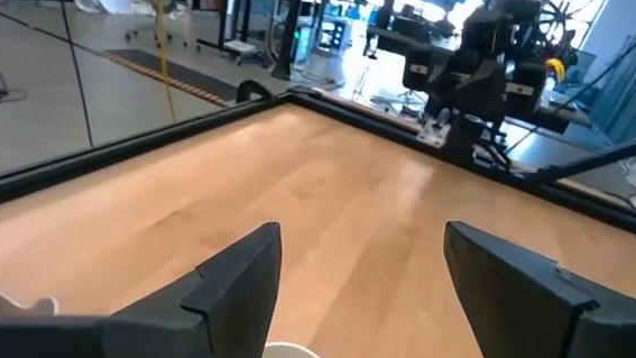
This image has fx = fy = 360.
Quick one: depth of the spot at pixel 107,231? around 334 mm
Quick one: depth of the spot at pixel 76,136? around 2153 mm
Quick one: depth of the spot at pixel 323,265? around 362 mm
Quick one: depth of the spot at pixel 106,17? around 4686 mm
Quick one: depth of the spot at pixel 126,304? around 273 mm
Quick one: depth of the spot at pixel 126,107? around 2620 mm
